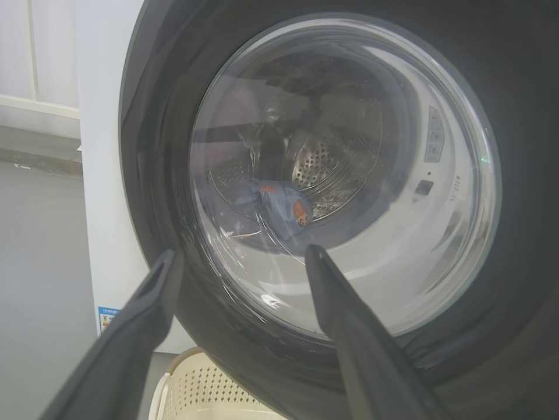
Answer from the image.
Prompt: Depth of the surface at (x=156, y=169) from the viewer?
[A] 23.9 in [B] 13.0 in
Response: [B]

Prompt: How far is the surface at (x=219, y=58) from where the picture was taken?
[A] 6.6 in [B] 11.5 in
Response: [B]

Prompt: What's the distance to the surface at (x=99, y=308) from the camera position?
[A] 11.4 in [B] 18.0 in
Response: [B]

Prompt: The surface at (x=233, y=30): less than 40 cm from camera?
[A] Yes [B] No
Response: [A]

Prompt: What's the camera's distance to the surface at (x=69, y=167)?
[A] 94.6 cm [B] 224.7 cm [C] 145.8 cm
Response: [A]

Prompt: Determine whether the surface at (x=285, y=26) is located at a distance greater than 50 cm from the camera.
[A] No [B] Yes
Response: [A]

